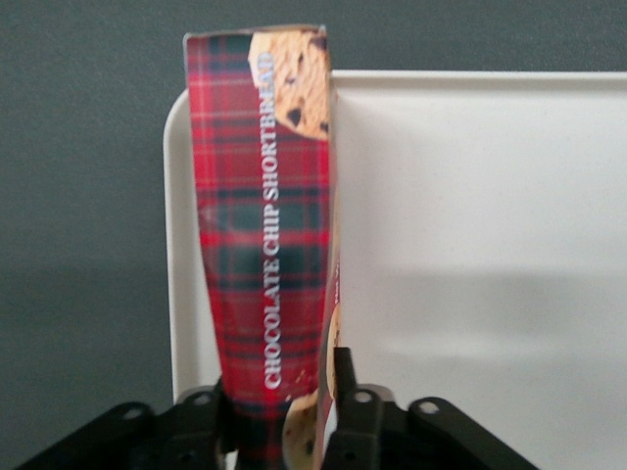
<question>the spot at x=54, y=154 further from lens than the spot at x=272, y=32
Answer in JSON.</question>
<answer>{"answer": true}</answer>
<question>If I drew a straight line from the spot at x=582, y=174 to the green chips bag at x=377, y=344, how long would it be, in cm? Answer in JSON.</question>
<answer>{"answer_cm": null}</answer>
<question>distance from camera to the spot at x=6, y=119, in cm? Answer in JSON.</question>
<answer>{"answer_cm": 20.0}</answer>
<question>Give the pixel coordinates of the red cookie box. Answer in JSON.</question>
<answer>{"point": [265, 246]}</answer>
